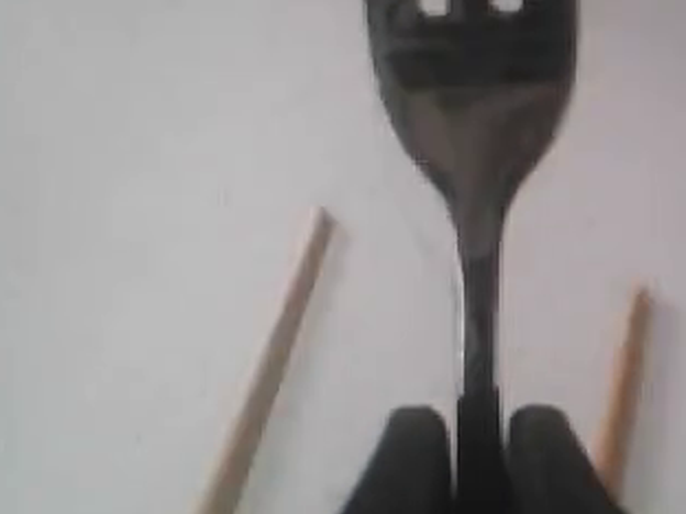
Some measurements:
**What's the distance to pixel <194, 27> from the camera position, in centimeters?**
about 35.7 cm

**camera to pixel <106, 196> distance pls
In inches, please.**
about 13.8 in

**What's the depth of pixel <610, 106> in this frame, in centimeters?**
about 31.8 cm

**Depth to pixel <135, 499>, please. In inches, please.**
about 12.7 in

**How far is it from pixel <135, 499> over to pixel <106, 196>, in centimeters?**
about 9.4 cm

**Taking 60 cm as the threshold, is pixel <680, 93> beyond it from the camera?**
no

